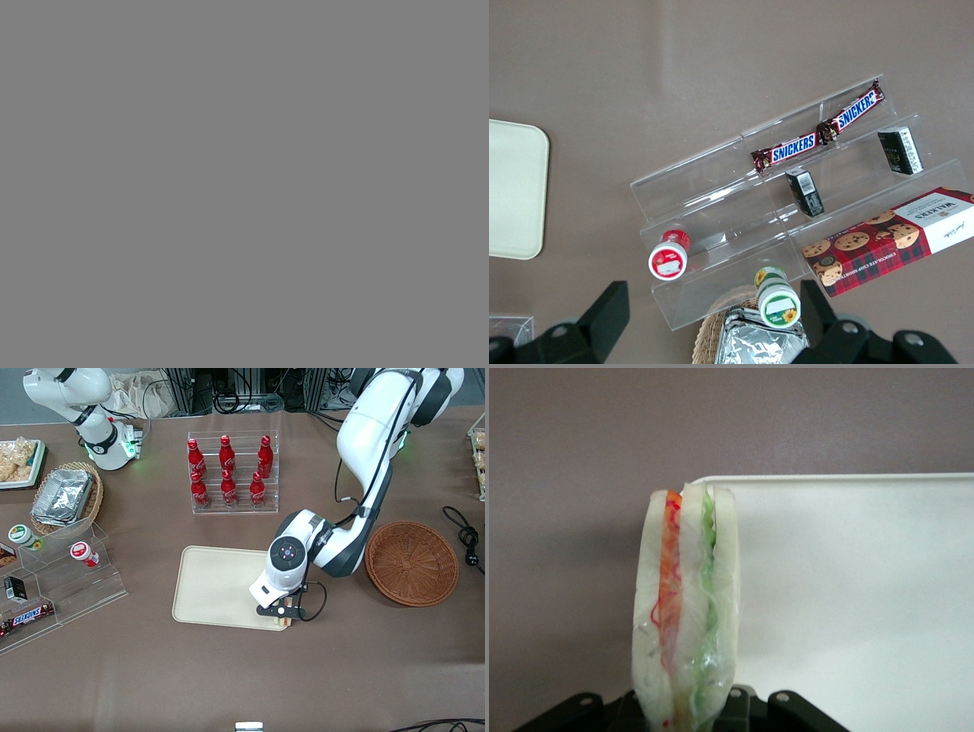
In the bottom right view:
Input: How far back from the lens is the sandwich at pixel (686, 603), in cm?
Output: Roughly 10.9 centimeters.
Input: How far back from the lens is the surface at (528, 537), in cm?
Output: Roughly 23.8 centimeters.
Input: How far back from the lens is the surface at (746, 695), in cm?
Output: Roughly 11.5 centimeters.
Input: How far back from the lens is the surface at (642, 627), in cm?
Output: Roughly 10.7 centimeters.
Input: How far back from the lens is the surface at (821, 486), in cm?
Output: Roughly 22.5 centimeters.
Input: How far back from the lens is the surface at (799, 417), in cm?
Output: Roughly 21.6 centimeters.
